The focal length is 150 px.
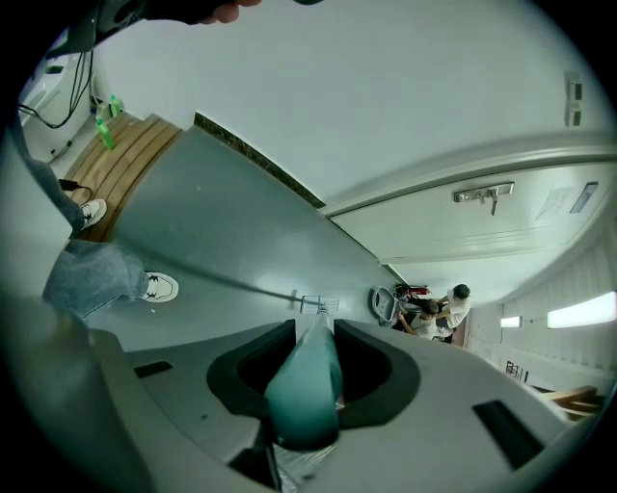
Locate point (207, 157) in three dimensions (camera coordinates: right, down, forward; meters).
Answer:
(-0.635, -0.574, 0.696)

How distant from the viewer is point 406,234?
126.4cm

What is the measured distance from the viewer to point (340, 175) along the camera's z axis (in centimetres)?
88.8

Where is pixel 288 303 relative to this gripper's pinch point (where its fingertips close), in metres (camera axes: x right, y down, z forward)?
(-0.153, 0.330, 0.898)

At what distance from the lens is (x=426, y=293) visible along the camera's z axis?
291.5 centimetres

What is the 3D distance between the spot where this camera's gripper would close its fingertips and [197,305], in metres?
0.815

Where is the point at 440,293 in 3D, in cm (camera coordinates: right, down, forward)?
(347.2, 115.1, 309.2)

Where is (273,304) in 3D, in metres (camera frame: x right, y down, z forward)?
(-0.251, 0.362, 0.922)

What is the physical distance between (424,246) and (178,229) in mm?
2050

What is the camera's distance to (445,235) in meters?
1.053

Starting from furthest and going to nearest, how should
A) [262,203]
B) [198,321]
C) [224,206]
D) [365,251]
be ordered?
[365,251] > [262,203] > [224,206] > [198,321]

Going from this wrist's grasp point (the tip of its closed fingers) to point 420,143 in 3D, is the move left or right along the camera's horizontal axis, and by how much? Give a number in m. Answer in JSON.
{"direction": "right", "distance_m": 0.550}

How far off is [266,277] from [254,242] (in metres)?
0.242

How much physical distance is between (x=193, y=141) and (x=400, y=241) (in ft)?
6.394

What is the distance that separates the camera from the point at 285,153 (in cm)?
80.9

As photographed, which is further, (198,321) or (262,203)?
(262,203)

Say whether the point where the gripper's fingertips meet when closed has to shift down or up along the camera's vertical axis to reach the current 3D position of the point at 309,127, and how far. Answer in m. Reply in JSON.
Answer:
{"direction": "up", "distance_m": 0.685}

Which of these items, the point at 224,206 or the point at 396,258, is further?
the point at 396,258

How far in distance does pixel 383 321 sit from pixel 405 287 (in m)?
1.418

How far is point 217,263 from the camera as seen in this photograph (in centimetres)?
72.0

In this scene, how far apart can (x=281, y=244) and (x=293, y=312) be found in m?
0.509

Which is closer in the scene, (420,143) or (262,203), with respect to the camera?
(420,143)

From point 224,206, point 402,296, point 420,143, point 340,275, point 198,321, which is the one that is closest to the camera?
point 420,143

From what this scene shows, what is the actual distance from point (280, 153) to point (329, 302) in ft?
4.107

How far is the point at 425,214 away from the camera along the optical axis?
3.048 ft

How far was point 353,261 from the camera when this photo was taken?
5.313 ft

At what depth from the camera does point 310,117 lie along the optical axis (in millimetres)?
568
